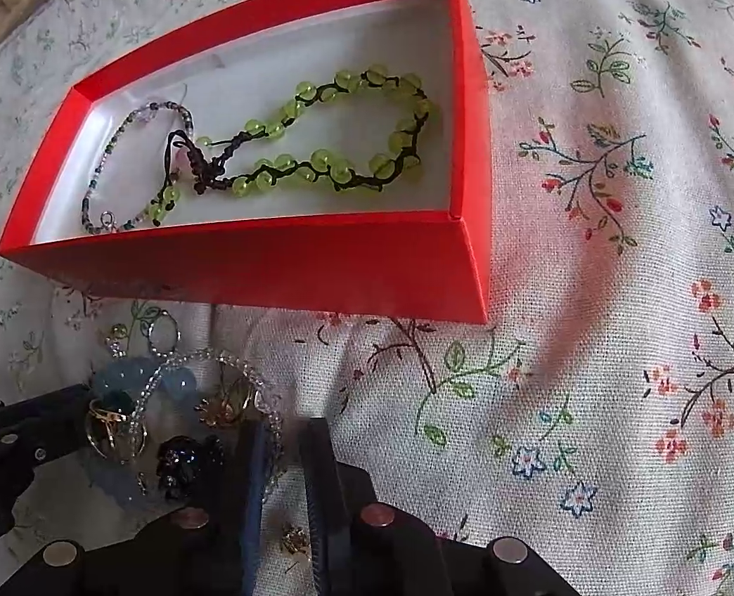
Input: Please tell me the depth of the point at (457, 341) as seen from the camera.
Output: about 11.8 cm
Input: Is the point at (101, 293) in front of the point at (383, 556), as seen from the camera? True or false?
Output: false
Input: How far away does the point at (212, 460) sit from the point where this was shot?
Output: about 12.1 cm
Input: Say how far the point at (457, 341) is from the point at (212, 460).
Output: about 8.1 cm
